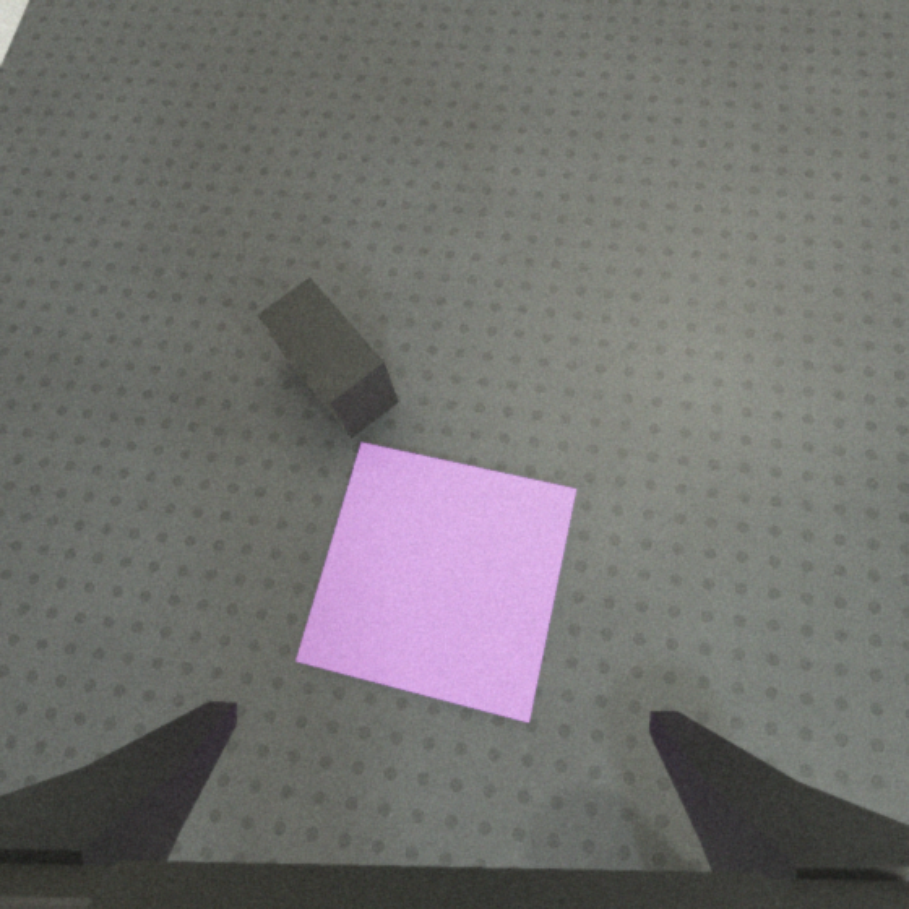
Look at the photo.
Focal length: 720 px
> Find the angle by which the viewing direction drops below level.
~72°
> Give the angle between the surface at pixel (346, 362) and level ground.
~0°
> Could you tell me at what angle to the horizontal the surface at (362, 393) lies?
~90°
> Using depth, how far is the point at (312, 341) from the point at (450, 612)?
~5.2 inches
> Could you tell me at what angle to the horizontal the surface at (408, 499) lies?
~0°
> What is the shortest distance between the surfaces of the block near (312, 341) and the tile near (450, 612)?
~0.2 inches
